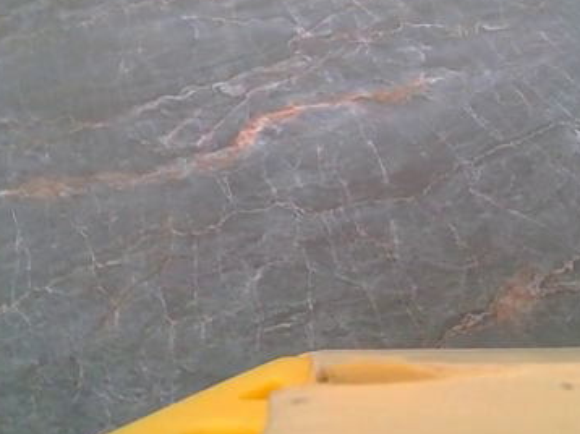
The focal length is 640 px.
<question>Is the gap between the camera and pixel (255, 284) smaller than 10 cm? Yes or no?</question>
<answer>no</answer>
<question>From where this photo was taken, how far away is pixel (138, 308) in cm?</question>
<answer>20.2</answer>
<question>How far is pixel (363, 127) from where the picture was taken in cm?</question>
<answer>24.7</answer>
<question>Depth to pixel (287, 183), please. Measure in cm.</question>
<answer>23.1</answer>
